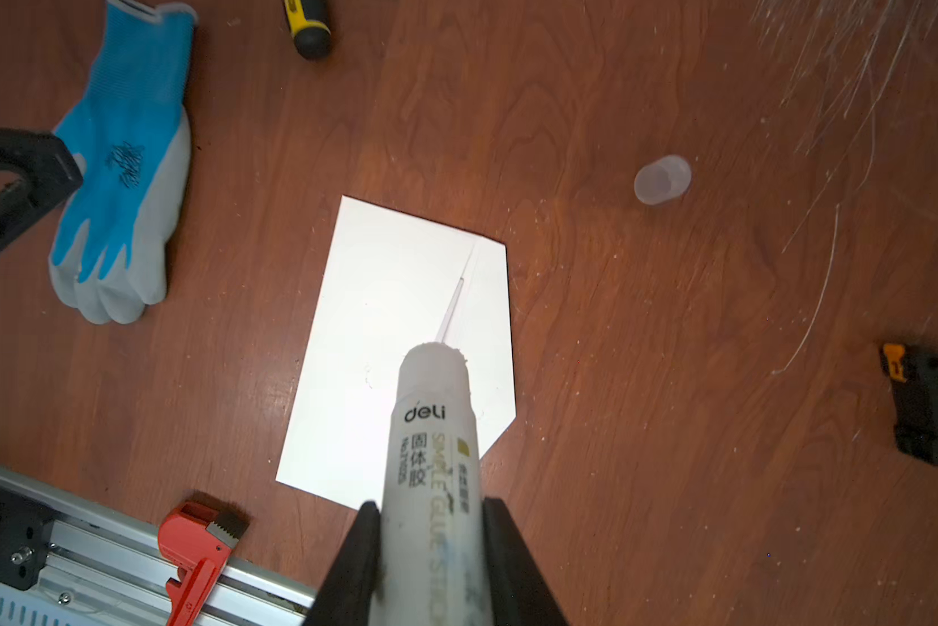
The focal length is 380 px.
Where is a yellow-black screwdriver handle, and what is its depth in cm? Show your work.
Position in the image: (312, 16)
Endpoints: (287, 18), (327, 10)
Size in the image = sqrt((327 - 287)^2 + (18 - 10)^2) = 41 px
True size: about 2.8 cm
Distance from the camera = focal length * true size / size in the image = 380 * 2.8 / 41 = 26.0 cm
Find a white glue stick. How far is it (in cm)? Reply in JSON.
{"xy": [432, 591], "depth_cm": 6.7}
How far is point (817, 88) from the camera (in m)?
0.254
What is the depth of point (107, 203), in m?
0.290
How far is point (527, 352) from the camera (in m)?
0.286
